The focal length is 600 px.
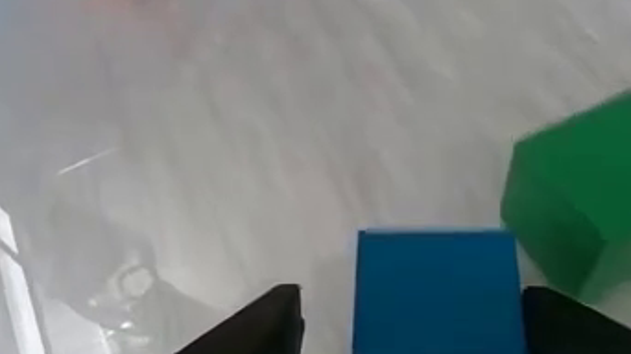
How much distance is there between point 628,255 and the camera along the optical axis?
0.119 metres

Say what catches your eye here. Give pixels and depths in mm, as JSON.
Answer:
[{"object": "small blue block", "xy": [438, 329], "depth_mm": 99}, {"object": "small green block", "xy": [611, 212], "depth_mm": 113}]

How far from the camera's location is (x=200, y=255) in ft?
0.505

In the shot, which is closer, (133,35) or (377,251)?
(377,251)

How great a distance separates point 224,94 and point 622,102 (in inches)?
4.48

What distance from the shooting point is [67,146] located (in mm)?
184

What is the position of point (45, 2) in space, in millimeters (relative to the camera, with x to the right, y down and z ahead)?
(-102, -65, 233)

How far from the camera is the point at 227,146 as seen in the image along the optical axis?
176mm

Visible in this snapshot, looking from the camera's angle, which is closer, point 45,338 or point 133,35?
point 45,338

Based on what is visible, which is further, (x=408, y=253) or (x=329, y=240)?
(x=329, y=240)

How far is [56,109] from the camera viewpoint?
0.641 ft

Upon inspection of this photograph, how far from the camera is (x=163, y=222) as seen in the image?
162 mm

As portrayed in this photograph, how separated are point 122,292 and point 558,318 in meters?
0.106

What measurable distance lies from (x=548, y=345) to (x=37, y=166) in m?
0.153

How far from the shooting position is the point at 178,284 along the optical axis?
150 mm

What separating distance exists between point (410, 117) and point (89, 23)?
124mm

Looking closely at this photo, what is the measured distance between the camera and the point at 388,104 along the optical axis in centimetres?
17.9

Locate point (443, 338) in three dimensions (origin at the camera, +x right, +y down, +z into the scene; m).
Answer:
(0.022, 0.027, 0.098)
